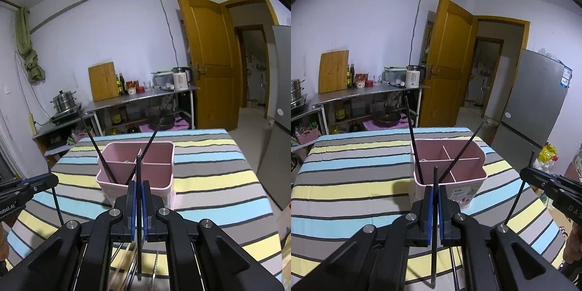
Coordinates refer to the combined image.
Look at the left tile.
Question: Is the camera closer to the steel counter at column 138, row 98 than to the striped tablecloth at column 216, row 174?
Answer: No.

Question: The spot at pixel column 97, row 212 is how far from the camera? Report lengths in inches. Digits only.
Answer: 11.7

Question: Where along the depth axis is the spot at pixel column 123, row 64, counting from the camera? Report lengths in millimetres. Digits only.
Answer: 1419

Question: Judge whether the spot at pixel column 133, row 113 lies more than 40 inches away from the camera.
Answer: Yes.

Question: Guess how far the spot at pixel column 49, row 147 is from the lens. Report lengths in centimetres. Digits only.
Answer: 129.0

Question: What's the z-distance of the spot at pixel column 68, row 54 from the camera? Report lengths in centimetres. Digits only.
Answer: 118.3

